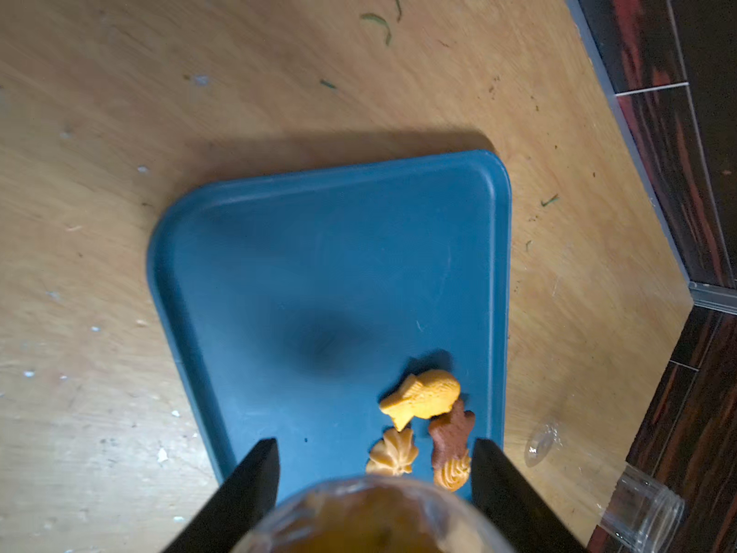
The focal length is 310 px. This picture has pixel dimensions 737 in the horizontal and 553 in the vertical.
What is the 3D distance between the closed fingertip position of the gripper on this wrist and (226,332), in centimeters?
9.4

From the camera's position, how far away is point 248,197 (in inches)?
5.63

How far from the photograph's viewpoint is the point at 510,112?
8.87 inches

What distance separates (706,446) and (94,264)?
2.788ft

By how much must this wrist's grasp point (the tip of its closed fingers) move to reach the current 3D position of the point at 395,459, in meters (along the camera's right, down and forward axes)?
(0.019, 0.071, 0.125)

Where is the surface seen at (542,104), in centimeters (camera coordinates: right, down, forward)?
(13.6, -12.6, 24.3)

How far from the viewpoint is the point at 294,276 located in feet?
0.54

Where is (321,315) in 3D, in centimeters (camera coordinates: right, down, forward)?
(-2.7, 2.1, 17.8)

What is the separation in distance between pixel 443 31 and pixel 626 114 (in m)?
0.28

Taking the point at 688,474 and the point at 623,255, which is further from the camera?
the point at 688,474

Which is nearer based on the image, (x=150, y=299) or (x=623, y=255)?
(x=150, y=299)

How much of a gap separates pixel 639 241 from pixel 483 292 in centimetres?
29.4

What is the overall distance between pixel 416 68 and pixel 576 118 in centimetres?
17.8

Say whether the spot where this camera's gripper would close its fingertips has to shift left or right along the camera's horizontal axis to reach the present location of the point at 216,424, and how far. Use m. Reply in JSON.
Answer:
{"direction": "left", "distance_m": 0.079}

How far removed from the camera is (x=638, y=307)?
444mm

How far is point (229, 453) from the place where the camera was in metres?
0.17

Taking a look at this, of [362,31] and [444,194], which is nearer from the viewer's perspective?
[362,31]

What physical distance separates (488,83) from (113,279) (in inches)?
9.33

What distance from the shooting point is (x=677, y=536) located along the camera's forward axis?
513 mm

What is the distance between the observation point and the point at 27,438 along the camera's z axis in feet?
0.41

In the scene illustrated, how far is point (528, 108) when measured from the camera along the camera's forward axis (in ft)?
0.77

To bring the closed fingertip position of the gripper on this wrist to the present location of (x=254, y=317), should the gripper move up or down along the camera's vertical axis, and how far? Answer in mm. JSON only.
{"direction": "up", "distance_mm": 32}

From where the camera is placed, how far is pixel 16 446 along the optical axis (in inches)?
4.83

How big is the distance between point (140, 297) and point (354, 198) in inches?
4.34

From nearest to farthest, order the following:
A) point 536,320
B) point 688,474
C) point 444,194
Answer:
point 444,194 < point 536,320 < point 688,474

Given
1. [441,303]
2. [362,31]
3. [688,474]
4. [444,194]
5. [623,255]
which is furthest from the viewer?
[688,474]

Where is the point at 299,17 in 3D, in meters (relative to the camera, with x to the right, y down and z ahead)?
(-0.031, -0.110, 0.142)
